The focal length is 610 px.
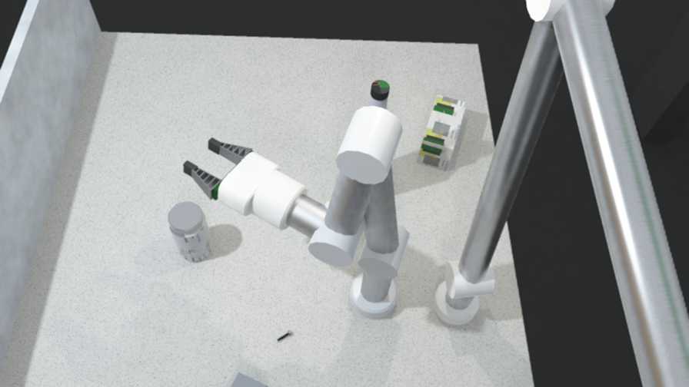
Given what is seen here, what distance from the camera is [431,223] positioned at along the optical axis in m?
1.196

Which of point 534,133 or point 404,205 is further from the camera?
point 404,205

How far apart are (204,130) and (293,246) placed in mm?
335

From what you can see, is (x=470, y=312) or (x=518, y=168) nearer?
(x=518, y=168)

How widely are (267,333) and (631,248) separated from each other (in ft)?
2.300

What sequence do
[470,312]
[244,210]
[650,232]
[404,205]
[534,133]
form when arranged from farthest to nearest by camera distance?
1. [404,205]
2. [470,312]
3. [244,210]
4. [534,133]
5. [650,232]

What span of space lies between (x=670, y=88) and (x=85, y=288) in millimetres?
1946

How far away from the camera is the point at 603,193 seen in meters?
0.529

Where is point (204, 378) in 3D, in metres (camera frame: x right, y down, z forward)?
(-0.234, 0.309, 1.019)

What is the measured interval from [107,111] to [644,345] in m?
1.143

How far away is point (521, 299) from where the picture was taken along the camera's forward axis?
1.912 m

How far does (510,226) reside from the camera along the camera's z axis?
2.049 meters

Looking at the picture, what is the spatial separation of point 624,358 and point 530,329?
11.31 inches

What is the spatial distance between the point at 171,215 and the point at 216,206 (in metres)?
0.160

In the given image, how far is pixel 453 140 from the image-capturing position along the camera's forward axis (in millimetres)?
1206

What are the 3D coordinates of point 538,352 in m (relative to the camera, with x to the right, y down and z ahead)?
(0.582, 0.478, 1.824)

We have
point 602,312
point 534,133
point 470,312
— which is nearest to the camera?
point 534,133

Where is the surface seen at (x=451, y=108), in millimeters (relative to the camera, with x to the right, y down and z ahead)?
(220, -174, 1249)

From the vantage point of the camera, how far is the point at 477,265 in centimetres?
93.6

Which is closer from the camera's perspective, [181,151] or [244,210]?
[244,210]

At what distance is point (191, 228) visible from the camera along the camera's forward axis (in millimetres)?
1028

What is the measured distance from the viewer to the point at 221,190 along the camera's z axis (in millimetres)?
834

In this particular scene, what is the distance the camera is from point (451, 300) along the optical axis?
1052mm
